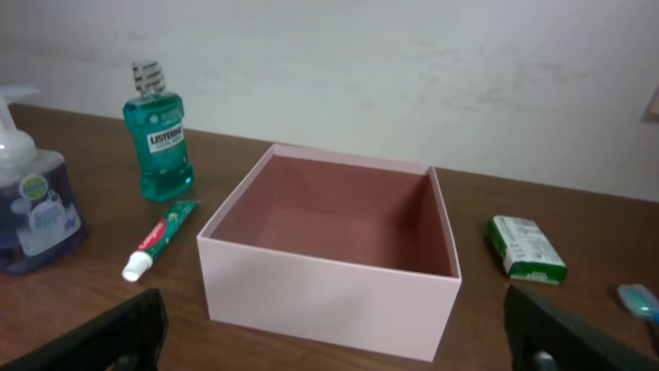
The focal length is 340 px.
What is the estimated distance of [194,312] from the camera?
297 mm

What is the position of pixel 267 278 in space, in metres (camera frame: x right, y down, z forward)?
(-0.047, 0.075, 0.264)

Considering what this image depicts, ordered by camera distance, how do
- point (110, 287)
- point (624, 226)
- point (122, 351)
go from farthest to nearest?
point (624, 226) → point (110, 287) → point (122, 351)

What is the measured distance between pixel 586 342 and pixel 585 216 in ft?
1.783

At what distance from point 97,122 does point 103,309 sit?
554 mm

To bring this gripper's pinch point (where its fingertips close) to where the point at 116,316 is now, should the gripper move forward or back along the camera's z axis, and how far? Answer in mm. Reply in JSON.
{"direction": "back", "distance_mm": 20}

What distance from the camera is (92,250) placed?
0.358 meters

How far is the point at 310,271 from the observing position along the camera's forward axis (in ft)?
0.824

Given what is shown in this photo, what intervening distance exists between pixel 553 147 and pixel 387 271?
47.9cm

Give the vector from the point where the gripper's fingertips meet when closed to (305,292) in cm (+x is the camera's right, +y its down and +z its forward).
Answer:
(-1.7, 5.0, 16.9)

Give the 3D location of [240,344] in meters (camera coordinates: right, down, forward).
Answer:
(-0.071, 0.132, 0.273)

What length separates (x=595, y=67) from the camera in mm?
485

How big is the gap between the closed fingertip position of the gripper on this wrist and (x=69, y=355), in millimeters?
58

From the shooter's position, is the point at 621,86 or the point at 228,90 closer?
the point at 621,86

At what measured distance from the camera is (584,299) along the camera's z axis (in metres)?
0.342

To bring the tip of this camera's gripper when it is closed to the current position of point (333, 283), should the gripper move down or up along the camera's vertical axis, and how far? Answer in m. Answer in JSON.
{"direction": "down", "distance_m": 0.041}

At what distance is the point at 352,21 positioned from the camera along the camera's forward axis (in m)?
0.534

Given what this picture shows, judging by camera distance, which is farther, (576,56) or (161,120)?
(576,56)

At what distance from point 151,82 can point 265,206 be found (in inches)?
7.89

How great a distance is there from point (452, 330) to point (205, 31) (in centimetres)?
60.5

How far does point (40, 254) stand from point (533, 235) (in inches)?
20.84

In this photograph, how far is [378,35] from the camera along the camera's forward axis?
535 mm

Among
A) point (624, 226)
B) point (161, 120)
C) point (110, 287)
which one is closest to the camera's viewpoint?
point (110, 287)

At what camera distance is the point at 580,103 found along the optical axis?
51.1 centimetres

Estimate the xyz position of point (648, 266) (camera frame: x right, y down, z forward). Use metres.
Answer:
(0.386, 0.099, 0.398)

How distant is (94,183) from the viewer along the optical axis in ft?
1.579

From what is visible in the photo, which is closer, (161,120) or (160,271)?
(160,271)
